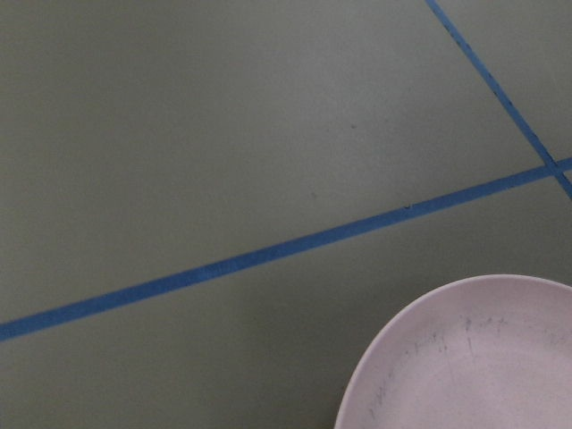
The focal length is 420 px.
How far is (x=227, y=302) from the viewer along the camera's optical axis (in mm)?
247

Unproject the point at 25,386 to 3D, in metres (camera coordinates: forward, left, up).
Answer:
(0.214, 0.135, -0.088)

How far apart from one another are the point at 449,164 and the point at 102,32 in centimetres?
29.2

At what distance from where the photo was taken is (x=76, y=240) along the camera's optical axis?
0.828ft

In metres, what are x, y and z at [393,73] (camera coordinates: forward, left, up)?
(0.353, -0.091, 0.122)

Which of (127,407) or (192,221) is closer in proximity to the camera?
(127,407)

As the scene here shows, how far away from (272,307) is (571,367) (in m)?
0.18

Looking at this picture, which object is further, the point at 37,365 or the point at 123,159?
the point at 123,159

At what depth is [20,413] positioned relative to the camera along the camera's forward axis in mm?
208

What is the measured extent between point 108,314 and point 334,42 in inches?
11.05

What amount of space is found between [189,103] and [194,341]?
0.571 feet

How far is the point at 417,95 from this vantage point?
1.132ft

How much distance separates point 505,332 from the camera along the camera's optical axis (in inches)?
9.73

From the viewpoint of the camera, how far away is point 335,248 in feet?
0.89

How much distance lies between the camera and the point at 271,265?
0.858 ft

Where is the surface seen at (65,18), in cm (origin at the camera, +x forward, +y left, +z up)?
(33.3, 17.8, 16.0)

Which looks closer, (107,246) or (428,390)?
(428,390)

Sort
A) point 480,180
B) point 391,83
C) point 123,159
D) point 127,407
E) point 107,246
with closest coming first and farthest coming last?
1. point 127,407
2. point 107,246
3. point 123,159
4. point 480,180
5. point 391,83

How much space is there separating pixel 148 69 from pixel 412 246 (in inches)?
9.32

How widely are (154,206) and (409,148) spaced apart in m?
0.19

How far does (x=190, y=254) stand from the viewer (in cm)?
25.8

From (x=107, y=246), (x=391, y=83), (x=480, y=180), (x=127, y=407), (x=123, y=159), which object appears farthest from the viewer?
(x=391, y=83)

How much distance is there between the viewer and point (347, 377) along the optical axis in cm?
23.7
